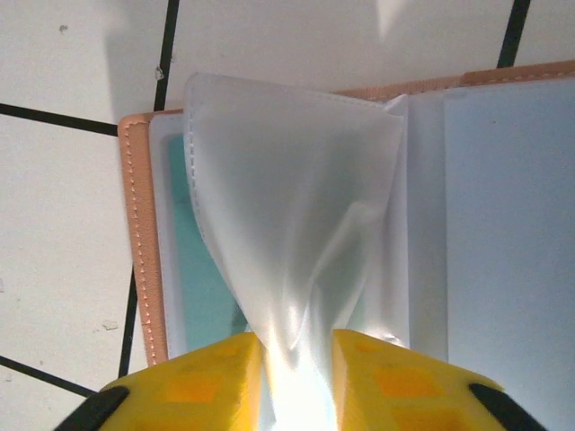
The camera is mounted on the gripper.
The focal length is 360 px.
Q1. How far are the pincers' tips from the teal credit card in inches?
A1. 1.2 inches

